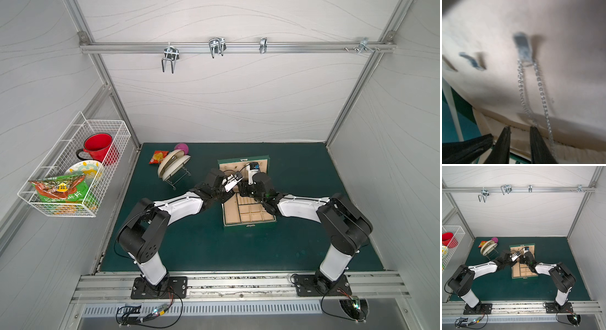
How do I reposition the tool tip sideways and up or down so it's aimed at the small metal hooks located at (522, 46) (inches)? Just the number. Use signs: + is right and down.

[0.1, -3.2]

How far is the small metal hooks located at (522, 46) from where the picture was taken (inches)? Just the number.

2.1

